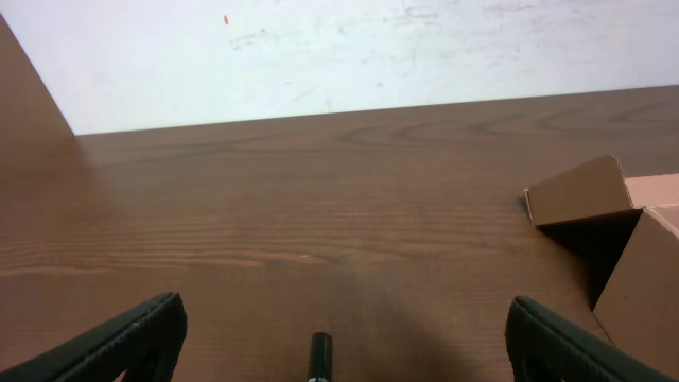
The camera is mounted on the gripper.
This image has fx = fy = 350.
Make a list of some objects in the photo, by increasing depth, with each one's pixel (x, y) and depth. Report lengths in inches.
1. brown cardboard box: [638, 306], 8.3 in
2. black marker: [320, 362], 9.2 in

